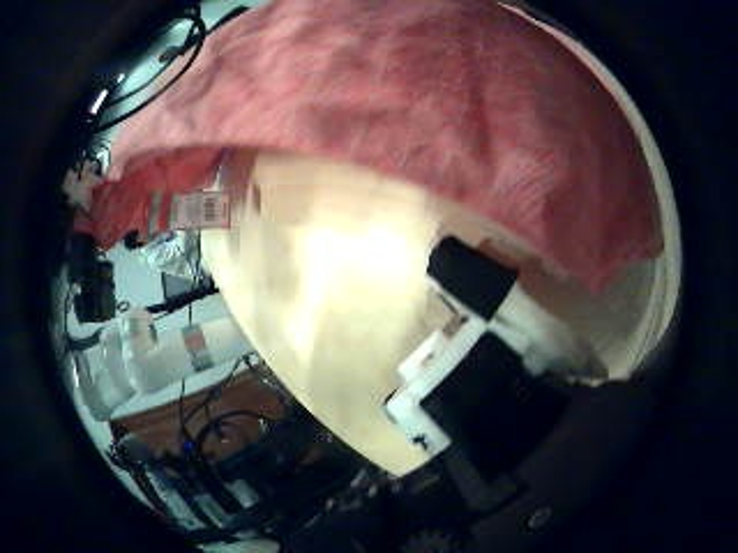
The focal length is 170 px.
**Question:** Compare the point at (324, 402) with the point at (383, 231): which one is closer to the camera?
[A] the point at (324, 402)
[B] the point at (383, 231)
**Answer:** [B] the point at (383, 231)

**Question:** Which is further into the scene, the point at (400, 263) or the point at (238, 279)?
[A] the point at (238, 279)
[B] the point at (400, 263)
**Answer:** [A] the point at (238, 279)

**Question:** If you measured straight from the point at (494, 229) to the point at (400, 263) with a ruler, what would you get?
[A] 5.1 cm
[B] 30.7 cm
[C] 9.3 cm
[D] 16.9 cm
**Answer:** [A] 5.1 cm

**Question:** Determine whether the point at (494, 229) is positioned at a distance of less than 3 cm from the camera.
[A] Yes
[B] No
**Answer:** [B] No

